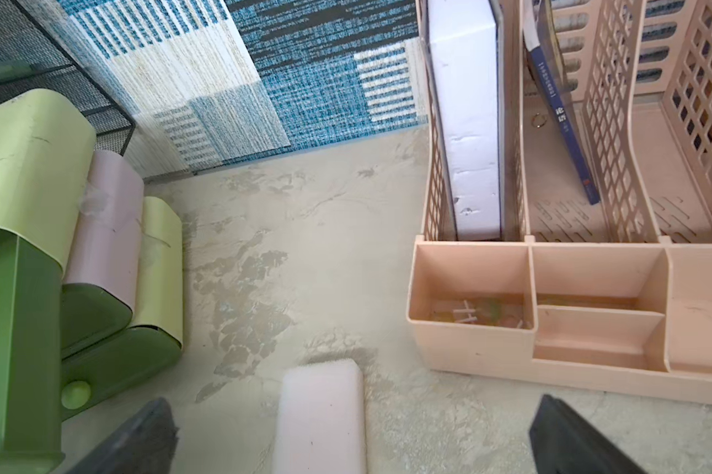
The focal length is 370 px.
the peach desk organizer at column 690, row 323 forward offset from fingertips along the gripper's axis (cm): 14.6
the peach desk organizer at column 690, row 323 horizontal offset from tool tip (cm): 23.9 right
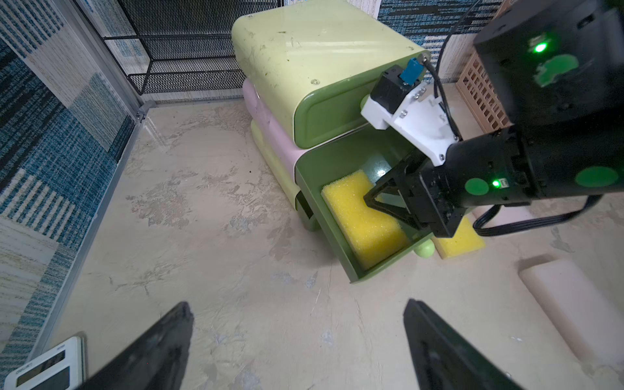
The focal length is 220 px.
the white timer at column 47, row 368 forward offset from fingertips along the gripper's axis (cm): 8.4
the white timer at column 47, row 368 horizontal offset from tool tip (cm): 31.3 left
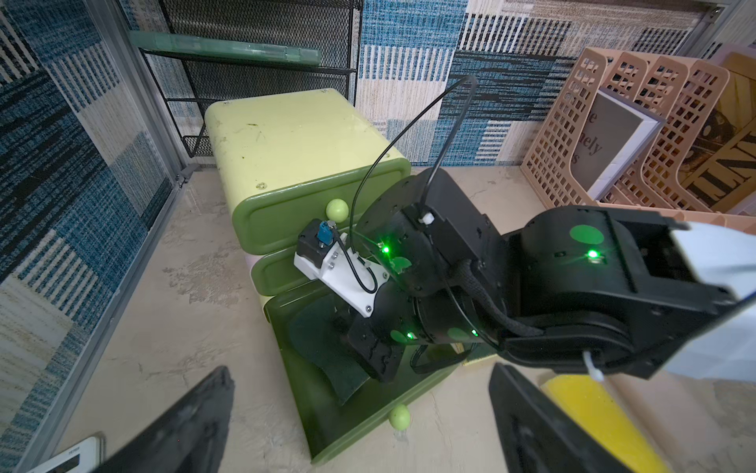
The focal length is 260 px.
the pale round knob at column 399, row 416 forward offset from fingertips along the gripper's axis (cm): 11.7
the sponge at column 319, row 348 horizontal offset from tool tip (cm): 6.1 left
